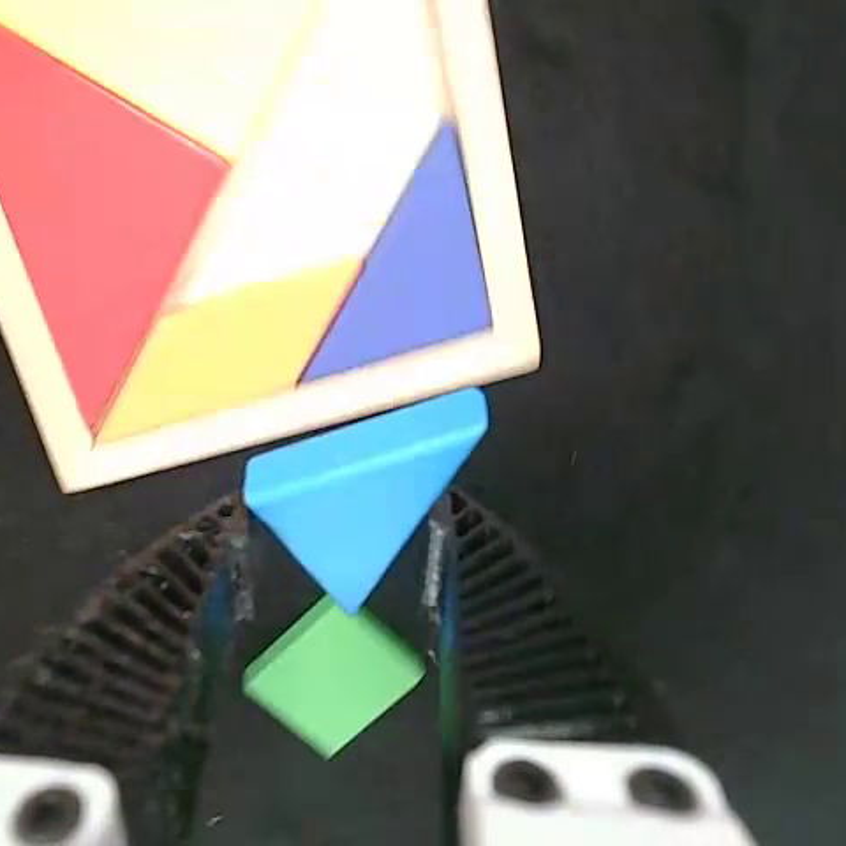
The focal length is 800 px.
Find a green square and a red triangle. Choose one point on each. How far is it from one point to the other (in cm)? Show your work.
Green square: at (333, 674), depth ~ 22.3 cm
Red triangle: at (74, 212), depth ~ 17.6 cm
Difference in the image plane ~ 13.0 cm
Depth difference = 22.3 - 17.6 = 4.7 cm
Distance = sqrt(difference in the image plane**2 + depth difference**2) = sqrt(13.0**2 + 4.7**2) = 13.8 cm
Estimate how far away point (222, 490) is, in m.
0.206
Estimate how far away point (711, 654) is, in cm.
24.4
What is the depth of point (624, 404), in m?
0.213
